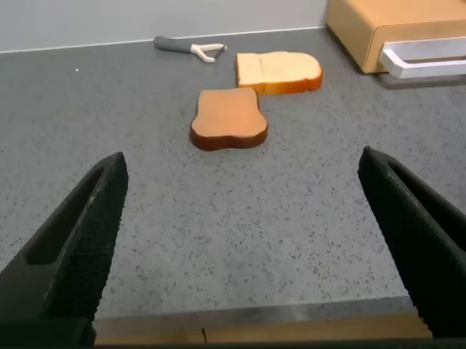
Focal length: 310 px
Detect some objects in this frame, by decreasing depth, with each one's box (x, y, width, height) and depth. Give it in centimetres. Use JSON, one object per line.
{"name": "grey-handled peeler", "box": [153, 36, 74, 27], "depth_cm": 60.7}
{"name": "white bread slice", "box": [236, 51, 86, 43], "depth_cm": 48.3}
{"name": "brown toast slice", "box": [190, 87, 78, 64], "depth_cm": 40.1}

